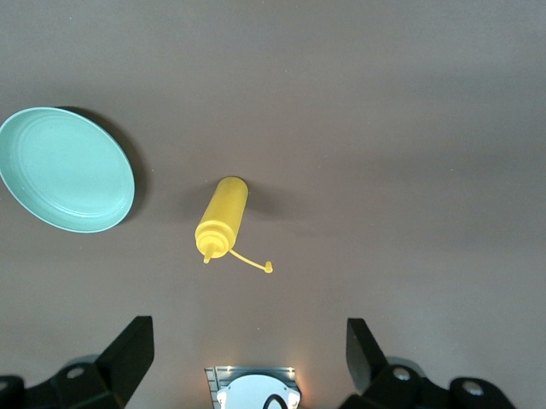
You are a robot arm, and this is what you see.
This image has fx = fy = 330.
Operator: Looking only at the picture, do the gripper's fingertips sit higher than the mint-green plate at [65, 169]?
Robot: No.
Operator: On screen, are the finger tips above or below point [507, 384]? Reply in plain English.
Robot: In the shot, the finger tips are above point [507, 384].
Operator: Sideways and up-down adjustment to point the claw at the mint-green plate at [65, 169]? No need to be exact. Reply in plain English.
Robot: Move 29 cm left and 8 cm up.
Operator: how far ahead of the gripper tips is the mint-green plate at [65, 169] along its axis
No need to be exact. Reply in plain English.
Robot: I'd say 32 cm.
